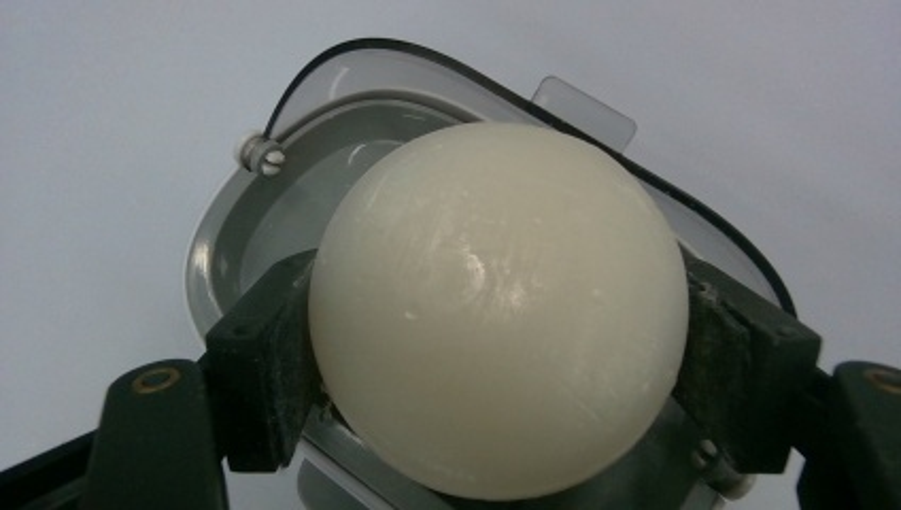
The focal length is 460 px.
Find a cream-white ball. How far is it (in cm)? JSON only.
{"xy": [498, 294], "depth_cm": 6.9}
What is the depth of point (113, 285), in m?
0.16
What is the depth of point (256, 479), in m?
0.14
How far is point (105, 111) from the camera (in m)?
0.17
